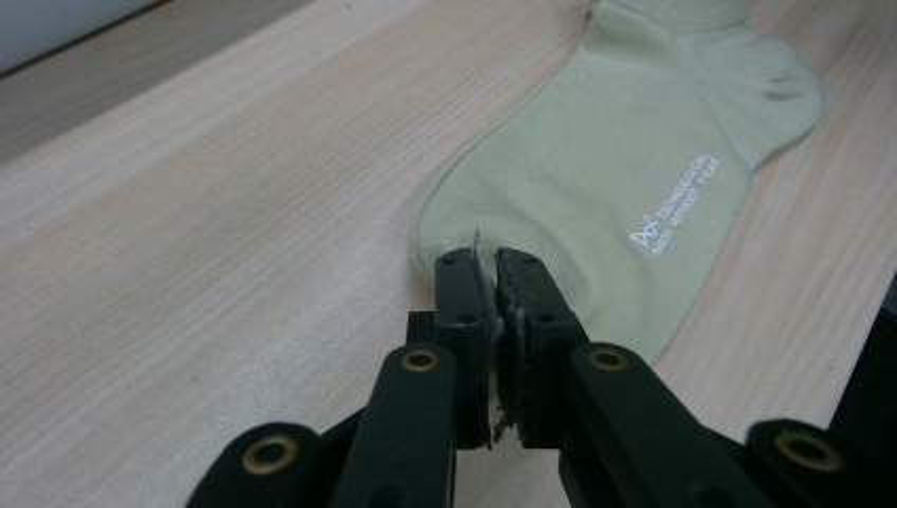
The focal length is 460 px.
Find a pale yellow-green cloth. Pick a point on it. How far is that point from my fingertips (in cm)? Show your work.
Where the fingertips would meet: at (487, 284), depth ≈ 11.4 cm
Pale yellow-green cloth: at (601, 185), depth ≈ 14.9 cm
Forward = object depth − fingertip depth = 14.9 − 11.4 = 3.5 cm
Right of the fingertips ≈ 4.0 cm
Down from the fingertips ≈ -3.0 cm
Distance = √(forward² + right² + down²) = √(3.5² + 4.0² + (-3.0)²) = 6.1 cm
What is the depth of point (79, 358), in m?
0.11
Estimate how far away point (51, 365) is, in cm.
10.7
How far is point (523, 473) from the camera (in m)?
0.11
